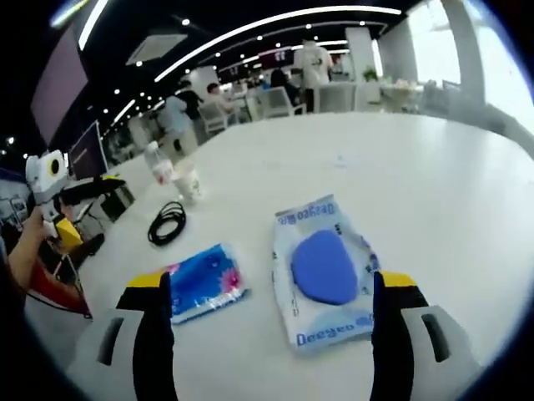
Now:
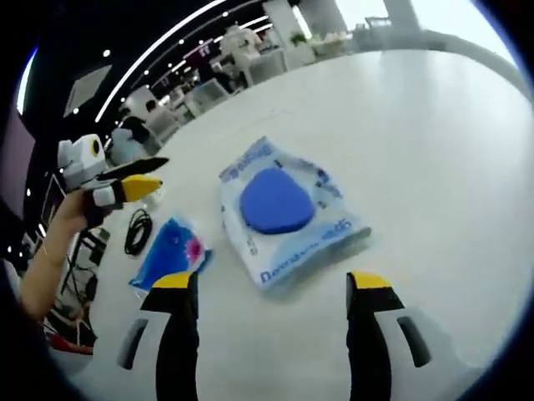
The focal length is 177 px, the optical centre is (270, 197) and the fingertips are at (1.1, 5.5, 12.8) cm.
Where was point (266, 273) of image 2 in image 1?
[302, 335]
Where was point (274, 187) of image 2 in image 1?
[329, 254]
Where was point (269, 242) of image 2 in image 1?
[310, 307]
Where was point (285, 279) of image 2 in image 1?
[319, 349]
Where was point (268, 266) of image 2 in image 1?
[305, 330]
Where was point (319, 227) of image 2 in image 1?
[356, 311]
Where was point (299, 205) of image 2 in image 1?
[346, 283]
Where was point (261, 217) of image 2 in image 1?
[310, 281]
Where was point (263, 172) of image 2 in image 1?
[322, 233]
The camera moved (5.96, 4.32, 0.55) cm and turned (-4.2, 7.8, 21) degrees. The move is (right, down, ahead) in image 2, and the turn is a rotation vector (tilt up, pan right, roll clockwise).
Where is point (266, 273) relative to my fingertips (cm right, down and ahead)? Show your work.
Match in image 1: (302, 335)
Lens distortion: too large to triangulate
Estimated depth ≈ 13.9 cm
Right of the camera ≈ -0.3 cm
Down from the camera ≈ 6.4 cm
From the fingertips = (right, down, depth) - fingertips = (-0.3, 6.4, 13.9) - (1.1, 5.5, 12.8) = (-1.4, 0.9, 1.1) cm
Between the fingers? maybe
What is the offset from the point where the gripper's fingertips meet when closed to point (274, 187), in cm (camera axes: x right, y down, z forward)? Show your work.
Match in image 1: (329, 254)
Lens distortion: too large to triangulate
Estimated depth ≈ 21.0 cm
Right of the camera = (x - centre x) × depth / focal length = (274 - 270) × 21.0 / 177 = 0.5 cm
Down from the camera = (y - centre y) × depth / focal length = (187 - 197) × 21.0 / 177 = -1.2 cm
From the fingertips = (right, down, depth) - fingertips = (0.5, -1.2, 21.0) - (1.1, 5.5, 12.8) = (-0.6, -6.7, 8.2) cm
Between the fingers? no
